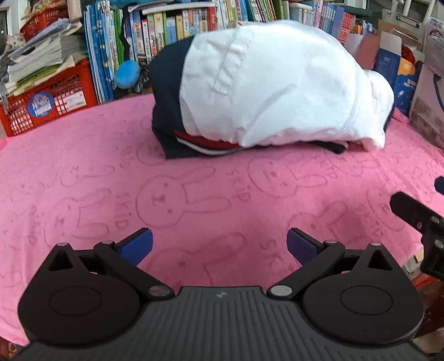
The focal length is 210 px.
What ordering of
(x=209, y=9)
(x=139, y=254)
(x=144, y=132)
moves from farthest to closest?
(x=209, y=9)
(x=144, y=132)
(x=139, y=254)

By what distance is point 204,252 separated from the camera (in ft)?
0.515

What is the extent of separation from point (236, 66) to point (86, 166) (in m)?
0.233

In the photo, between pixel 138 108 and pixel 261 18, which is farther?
pixel 261 18

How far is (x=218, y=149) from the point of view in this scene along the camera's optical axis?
0.793 feet

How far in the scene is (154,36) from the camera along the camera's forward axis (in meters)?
0.448

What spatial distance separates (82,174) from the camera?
23.2 centimetres

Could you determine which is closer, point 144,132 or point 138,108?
point 144,132

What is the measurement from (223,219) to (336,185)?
13.8cm

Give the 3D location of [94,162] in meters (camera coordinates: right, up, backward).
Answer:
(-0.178, 0.026, -0.252)

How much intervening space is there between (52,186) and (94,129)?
0.162m

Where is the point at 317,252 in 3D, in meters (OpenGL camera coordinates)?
(0.046, -0.034, -0.088)

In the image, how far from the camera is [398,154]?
0.881 feet

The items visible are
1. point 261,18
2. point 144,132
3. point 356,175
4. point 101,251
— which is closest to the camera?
point 101,251

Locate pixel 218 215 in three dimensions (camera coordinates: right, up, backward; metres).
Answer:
(-0.002, -0.031, -0.186)

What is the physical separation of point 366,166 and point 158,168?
28.0 centimetres

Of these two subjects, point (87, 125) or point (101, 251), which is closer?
point (101, 251)

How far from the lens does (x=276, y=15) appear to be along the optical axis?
48.4 cm

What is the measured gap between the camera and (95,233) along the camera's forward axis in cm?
16.7

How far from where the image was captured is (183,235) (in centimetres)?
16.9

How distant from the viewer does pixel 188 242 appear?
164mm

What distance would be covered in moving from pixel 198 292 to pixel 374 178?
0.269m

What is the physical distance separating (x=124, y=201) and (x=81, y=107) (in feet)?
1.504
